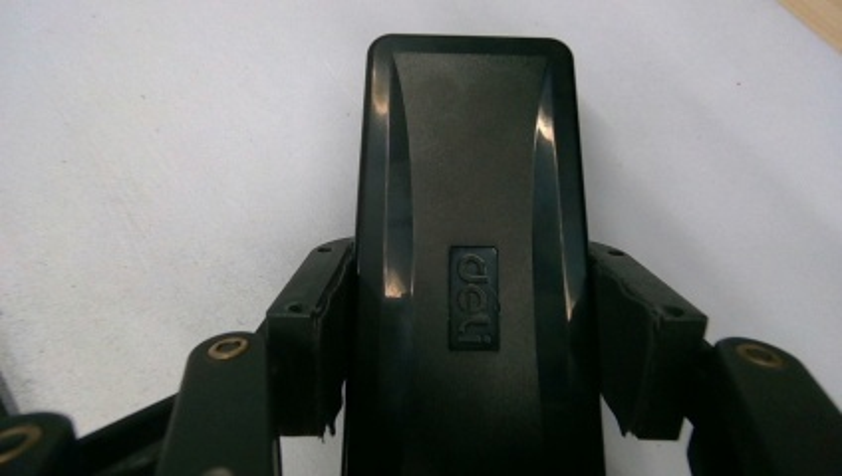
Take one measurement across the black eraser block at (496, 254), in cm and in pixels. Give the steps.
Actual span ≈ 4.1 cm
Opposite edges: (358, 255), (587, 254)
Span in the image = √((587 - 358)² + (255 - 254)²) = 229 px
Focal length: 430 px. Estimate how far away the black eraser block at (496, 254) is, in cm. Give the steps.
Distance from the camera = focal length · actual span / span in the image = 430 · 4.1 / 229 = 7.7 cm
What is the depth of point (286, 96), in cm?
13.1
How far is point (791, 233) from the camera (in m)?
0.121
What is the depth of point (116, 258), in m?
0.117
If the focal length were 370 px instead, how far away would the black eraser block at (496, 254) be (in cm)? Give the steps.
Distance from the camera = focal length · actual span / span in the image = 370 · 4.1 / 229 = 6.6 cm
